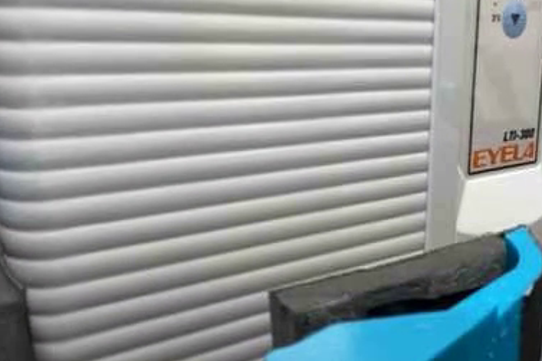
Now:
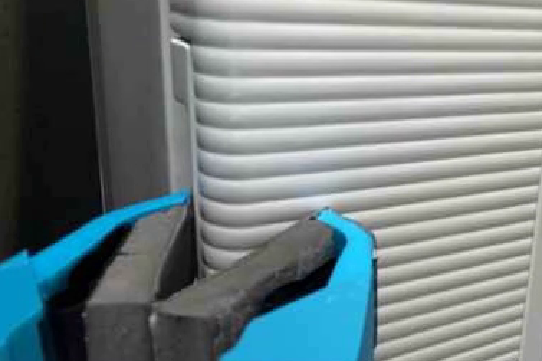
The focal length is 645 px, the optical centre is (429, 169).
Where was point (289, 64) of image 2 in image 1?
[102, 59]
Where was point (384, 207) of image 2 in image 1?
[241, 225]
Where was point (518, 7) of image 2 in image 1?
out of view
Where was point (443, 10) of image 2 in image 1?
out of view
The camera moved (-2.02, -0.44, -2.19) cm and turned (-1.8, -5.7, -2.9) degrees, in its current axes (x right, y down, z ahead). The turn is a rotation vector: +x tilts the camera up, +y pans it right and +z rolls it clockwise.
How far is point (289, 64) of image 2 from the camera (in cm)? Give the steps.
Match in image 1: (102, 59)
Lens distortion: small
Without the rotation = (102, 59) rotated by (1.8, 5.7, 2.9) degrees = (183, 29)
Disparity in x = 183 - 289 = -106 px
Pixels from centre = 183 - 429 = -246 px
Depth = (focal length · move right - pixels from centre · move ahead) / disparity = (645 · (-2.02) - (-246) · (-2.19)) / (-106) = (-1302.9 - 538.74) / (-106) = -1841.64 / (-106) = 17.4 cm
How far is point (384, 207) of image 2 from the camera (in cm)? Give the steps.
Match in image 1: (241, 225)
Lens distortion: small
Without the rotation = (241, 225) rotated by (1.8, 5.7, 2.9) degrees = (307, 196)
Disparity in x = 307 - 384 = -77 px
Pixels from centre = 307 - 429 = -122 px
Depth = (focal length · move right - pixels from centre · move ahead) / disparity = (645 · (-2.02) - (-122) · (-2.19)) / (-77) = (-1302.9 - 267.18) / (-77) = -1570.08 / (-77) = 20.4 cm
